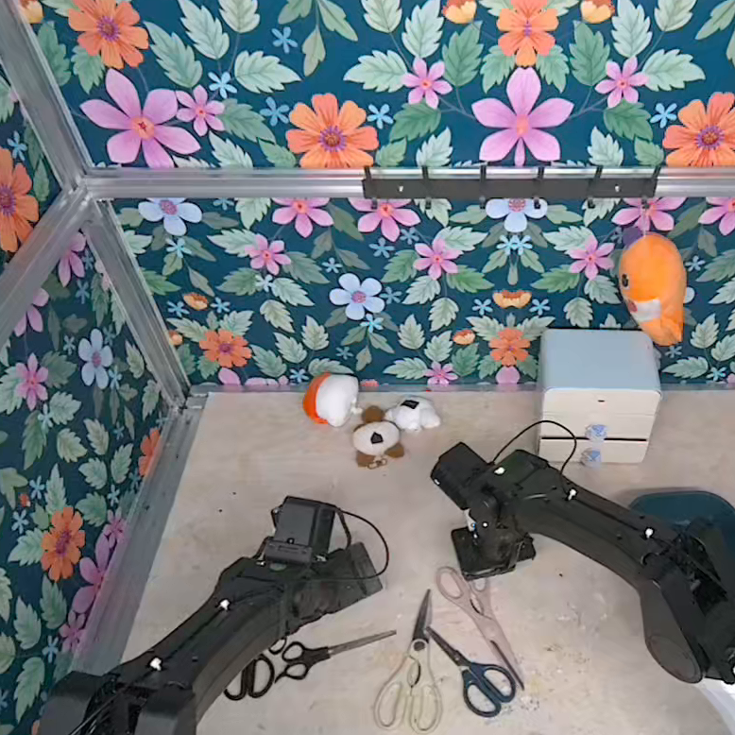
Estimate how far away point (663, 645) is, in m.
0.629
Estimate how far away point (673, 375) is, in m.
1.256
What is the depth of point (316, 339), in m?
1.186
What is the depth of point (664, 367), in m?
1.244
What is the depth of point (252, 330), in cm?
116.7
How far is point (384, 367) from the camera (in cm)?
124.2
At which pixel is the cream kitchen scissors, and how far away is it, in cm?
(413, 698), 87.8 cm
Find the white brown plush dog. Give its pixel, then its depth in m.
(376, 438), 1.113 m
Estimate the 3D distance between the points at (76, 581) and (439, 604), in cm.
52.1
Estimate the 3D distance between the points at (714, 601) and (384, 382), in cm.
77.9
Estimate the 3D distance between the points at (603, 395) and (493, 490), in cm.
34.1
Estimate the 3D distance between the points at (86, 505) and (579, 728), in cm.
76.2
